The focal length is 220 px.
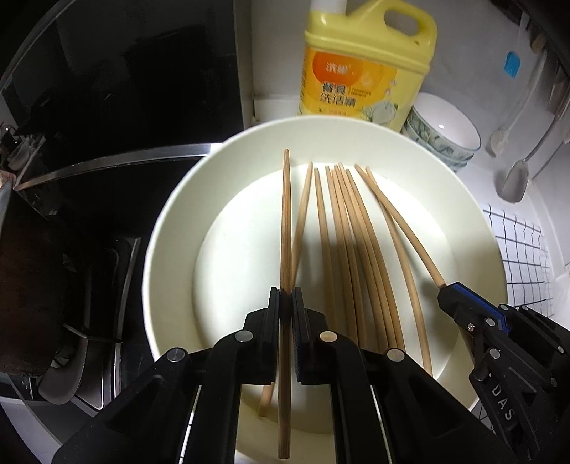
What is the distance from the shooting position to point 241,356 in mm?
70

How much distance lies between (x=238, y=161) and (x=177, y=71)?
0.137 metres

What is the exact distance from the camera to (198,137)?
252 mm

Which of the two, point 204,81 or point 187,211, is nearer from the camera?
point 187,211

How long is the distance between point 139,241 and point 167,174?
0.322 feet

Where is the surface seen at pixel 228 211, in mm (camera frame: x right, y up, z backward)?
(-53, 26, -199)

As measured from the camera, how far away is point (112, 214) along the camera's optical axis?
22.6 centimetres

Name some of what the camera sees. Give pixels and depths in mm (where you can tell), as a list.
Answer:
- dark glass stovetop (106, 89)
- single chopstick (285, 221): 182 mm

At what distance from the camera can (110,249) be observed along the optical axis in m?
0.200

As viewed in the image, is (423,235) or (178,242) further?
(423,235)

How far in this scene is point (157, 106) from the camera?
7.92 inches

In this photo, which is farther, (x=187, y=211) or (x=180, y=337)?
(x=187, y=211)

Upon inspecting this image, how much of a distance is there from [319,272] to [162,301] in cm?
12.1

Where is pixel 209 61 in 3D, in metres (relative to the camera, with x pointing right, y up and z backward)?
(-0.078, 0.182, -0.160)

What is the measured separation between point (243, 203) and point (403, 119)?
0.219m

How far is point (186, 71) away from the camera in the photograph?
16.6 cm

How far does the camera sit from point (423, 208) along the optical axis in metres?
0.213

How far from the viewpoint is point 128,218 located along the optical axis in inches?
8.81
